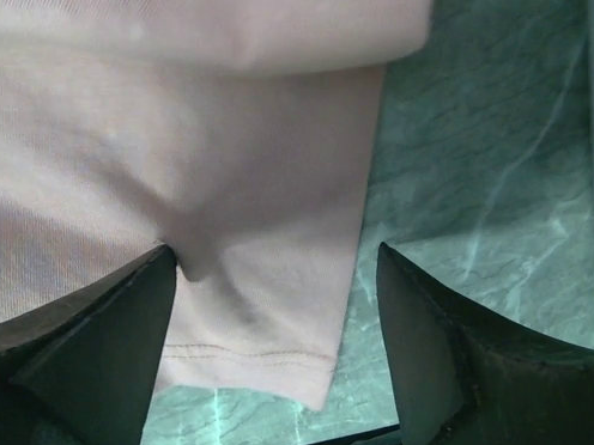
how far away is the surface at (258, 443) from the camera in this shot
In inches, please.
About 8.7 inches.
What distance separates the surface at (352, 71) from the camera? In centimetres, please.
12.3 centimetres from the camera.
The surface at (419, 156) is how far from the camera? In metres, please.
Estimated at 0.140 metres.
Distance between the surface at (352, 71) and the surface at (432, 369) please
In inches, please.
~3.0 inches
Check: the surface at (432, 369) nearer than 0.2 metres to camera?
Yes.
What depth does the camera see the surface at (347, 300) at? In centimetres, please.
About 17.3 centimetres from the camera.
